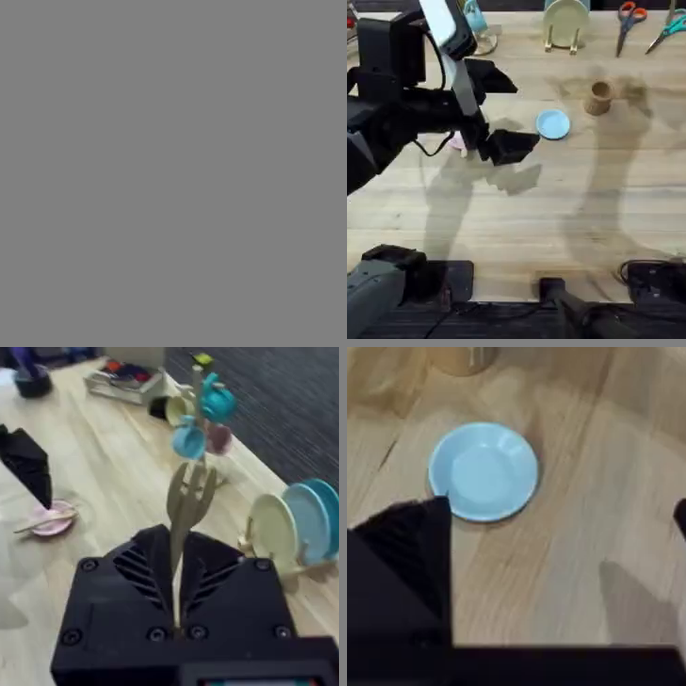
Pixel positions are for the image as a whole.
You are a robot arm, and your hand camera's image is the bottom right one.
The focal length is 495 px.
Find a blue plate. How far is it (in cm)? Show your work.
Position in the image: (483, 471)
Edges: (428, 472), (538, 472)
Size in the image = 538 − 428 = 110 px
Physical size ≈ 7.9 cm
Depth = focal length × physical size ÷ size in the image = 495 × 7.9 ÷ 110 = 35.5 cm
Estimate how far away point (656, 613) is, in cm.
31.8
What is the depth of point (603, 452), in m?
0.372
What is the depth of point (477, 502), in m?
0.353
